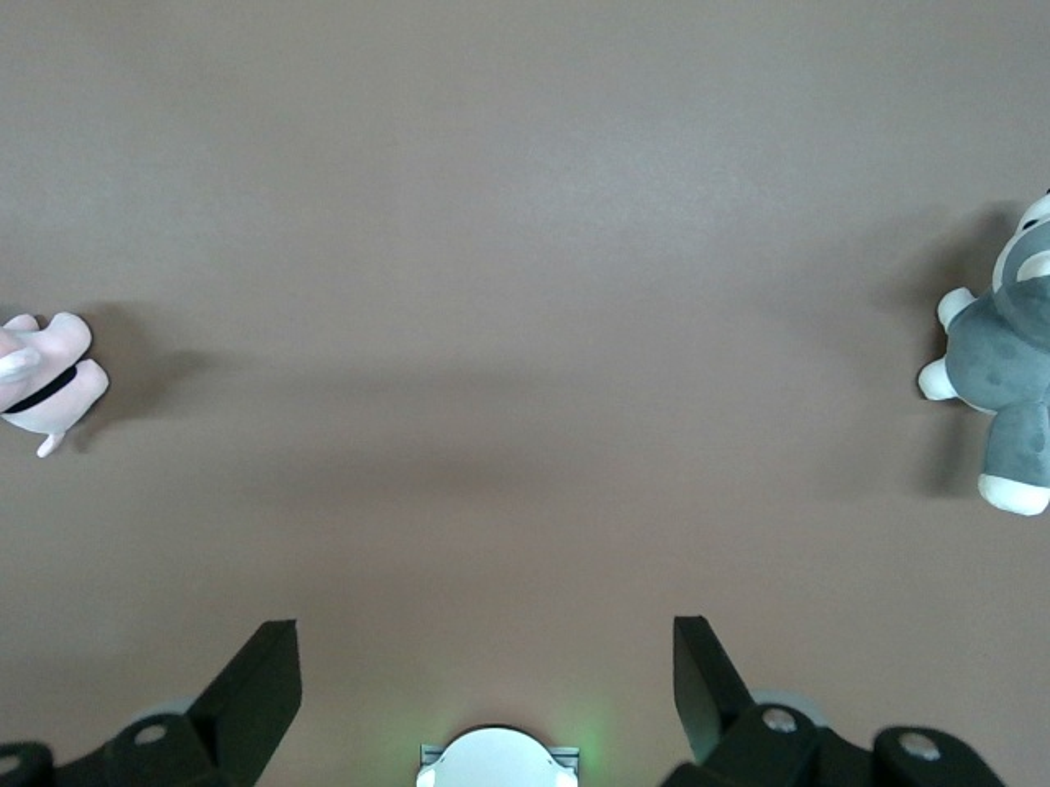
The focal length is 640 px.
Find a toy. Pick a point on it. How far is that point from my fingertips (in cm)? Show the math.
Where the fingertips would meet: at (487, 627), depth ≈ 16.4 cm
Toy: at (50, 389), depth ≈ 60.2 cm
Forward = object depth - fingertip depth = 60.2 - 16.4 = 43.8 cm
Right of the fingertips ≈ -44.8 cm
Down from the fingertips ≈ -6.6 cm
Total distance = √(forward² + right² + down²) = √(43.8² + (-44.8)² + (-6.6)²) = 63.0 cm
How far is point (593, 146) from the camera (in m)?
0.601
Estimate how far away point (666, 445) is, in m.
0.658
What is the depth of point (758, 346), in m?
0.634
